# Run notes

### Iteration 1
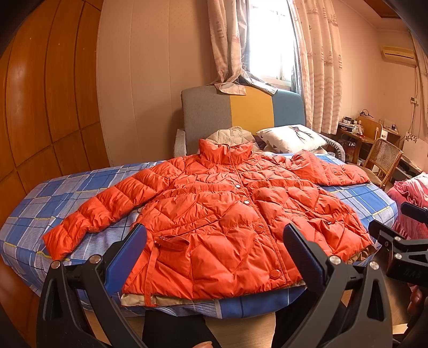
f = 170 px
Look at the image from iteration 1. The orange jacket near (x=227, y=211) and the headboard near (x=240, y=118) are 1.06 metres apart.
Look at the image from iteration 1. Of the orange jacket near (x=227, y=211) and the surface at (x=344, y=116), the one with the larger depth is the surface at (x=344, y=116).

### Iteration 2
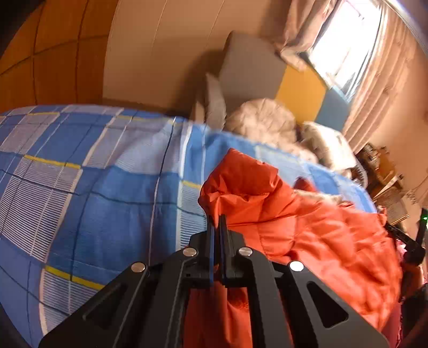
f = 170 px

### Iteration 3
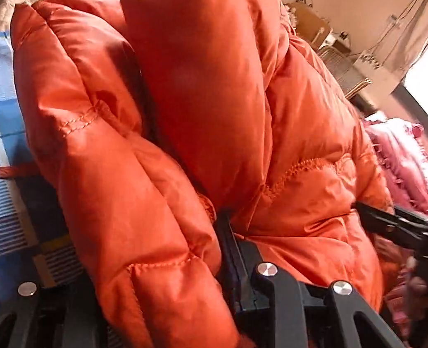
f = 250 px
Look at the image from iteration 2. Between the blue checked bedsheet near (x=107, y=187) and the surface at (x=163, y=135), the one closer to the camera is the blue checked bedsheet near (x=107, y=187).
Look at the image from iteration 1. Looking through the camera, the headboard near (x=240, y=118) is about 1.23 metres away.
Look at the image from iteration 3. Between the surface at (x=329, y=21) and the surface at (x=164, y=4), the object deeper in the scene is the surface at (x=329, y=21).
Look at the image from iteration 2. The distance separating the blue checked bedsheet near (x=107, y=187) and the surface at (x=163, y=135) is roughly 0.14 metres.
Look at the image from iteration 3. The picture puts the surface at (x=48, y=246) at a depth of 0.13 metres.
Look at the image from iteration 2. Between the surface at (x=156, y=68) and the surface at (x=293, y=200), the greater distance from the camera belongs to the surface at (x=156, y=68).
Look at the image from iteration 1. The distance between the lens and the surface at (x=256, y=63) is 1.31 metres.
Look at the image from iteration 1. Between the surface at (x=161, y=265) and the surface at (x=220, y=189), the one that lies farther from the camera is the surface at (x=220, y=189).
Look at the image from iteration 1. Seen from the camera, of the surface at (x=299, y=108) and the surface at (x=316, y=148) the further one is the surface at (x=299, y=108).
